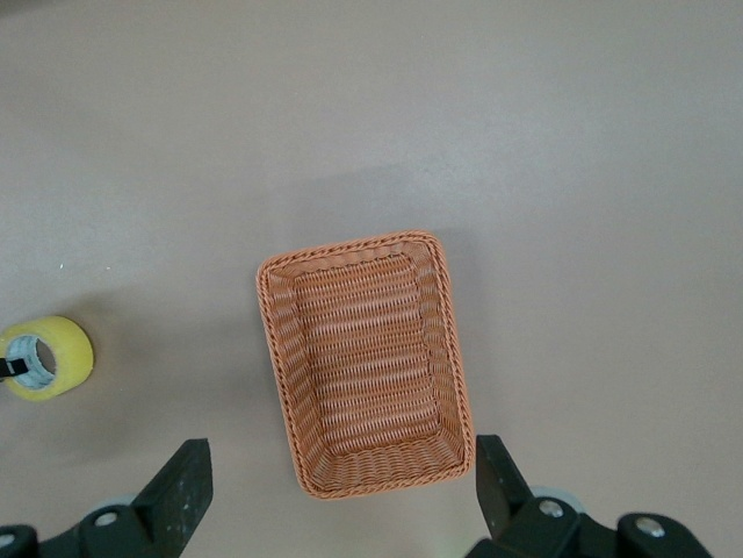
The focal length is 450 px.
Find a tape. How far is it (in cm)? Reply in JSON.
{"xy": [65, 340], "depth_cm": 61.3}
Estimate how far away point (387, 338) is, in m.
0.632
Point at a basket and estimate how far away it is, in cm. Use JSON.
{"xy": [356, 313], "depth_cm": 62.9}
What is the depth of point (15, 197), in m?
0.630
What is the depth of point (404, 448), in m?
0.642
